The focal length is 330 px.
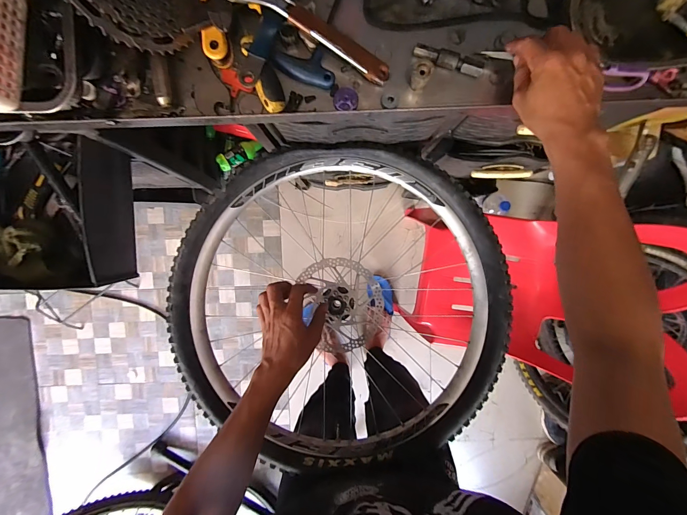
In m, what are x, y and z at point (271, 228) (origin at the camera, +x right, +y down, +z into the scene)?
(-0.291, -0.115, 1.315)

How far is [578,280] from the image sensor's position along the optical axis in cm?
36.3

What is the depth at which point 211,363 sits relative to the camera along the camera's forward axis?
2.177ft

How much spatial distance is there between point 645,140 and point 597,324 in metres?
0.626

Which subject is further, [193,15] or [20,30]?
[193,15]

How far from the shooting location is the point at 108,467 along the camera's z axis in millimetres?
1358

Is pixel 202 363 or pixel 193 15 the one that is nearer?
pixel 193 15

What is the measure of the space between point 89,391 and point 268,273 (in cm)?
87.8

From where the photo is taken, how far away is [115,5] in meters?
0.362

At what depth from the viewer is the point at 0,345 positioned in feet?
4.328

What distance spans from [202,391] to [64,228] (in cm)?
45.6

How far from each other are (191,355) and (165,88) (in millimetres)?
473

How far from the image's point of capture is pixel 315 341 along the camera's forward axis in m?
0.502

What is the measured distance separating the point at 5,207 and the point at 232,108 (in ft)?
2.036

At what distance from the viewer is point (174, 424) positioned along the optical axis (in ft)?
4.423

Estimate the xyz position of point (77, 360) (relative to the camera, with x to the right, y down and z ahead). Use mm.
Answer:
(-1082, 418, 1328)

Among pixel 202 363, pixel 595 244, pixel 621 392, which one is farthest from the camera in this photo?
pixel 202 363

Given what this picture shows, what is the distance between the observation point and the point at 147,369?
1355mm

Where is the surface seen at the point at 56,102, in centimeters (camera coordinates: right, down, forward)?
(-31.3, -16.9, 35.6)

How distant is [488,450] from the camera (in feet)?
4.385

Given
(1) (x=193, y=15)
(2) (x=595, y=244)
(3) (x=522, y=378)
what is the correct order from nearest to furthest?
1. (2) (x=595, y=244)
2. (1) (x=193, y=15)
3. (3) (x=522, y=378)

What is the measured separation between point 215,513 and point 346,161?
0.601 metres

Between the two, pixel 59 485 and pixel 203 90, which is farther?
pixel 59 485
